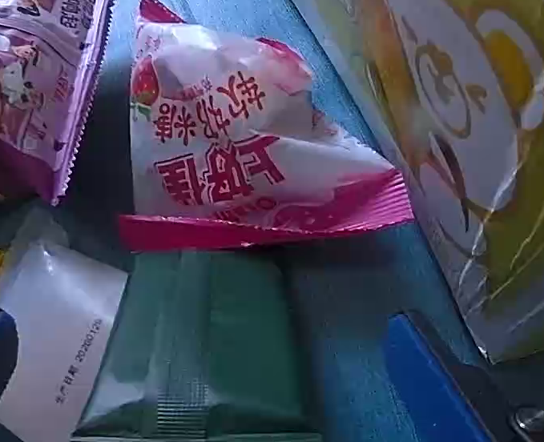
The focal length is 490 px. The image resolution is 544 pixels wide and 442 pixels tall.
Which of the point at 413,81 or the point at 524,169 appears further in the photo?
the point at 413,81

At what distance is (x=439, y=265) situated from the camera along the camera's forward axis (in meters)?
0.16

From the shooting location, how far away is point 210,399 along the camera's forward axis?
4.06 inches

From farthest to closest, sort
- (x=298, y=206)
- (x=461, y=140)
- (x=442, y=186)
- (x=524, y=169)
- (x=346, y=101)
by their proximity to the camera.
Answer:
(x=346, y=101)
(x=298, y=206)
(x=442, y=186)
(x=461, y=140)
(x=524, y=169)

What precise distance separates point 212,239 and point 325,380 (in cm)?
5.9

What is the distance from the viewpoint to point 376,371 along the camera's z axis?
0.503 feet

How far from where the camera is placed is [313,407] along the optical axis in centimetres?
15.1

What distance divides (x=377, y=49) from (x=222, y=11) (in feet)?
0.40

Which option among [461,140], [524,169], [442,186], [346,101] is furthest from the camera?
[346,101]

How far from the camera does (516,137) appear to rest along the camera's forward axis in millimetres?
80

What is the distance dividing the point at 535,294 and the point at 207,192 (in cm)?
10.5

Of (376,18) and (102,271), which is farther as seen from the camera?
(102,271)

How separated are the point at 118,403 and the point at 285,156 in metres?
0.09

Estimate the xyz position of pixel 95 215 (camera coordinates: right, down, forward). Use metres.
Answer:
(-0.070, -0.002, 0.190)

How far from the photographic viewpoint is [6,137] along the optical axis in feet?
0.50

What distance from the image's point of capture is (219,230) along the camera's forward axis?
0.16m

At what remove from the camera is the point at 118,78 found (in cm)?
22.1

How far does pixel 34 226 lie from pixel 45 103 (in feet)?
0.15

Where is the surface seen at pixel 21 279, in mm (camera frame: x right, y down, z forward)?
(-86, 22, 156)

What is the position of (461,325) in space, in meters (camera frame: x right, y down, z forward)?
(0.064, 0.035, 0.156)

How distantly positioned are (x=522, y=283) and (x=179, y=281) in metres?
0.09

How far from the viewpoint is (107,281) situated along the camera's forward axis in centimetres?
15.5

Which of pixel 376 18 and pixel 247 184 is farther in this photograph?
pixel 247 184
